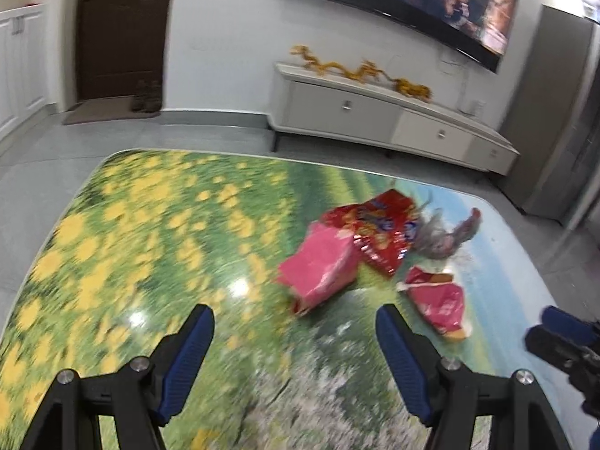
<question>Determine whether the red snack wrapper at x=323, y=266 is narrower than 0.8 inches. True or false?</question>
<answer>false</answer>
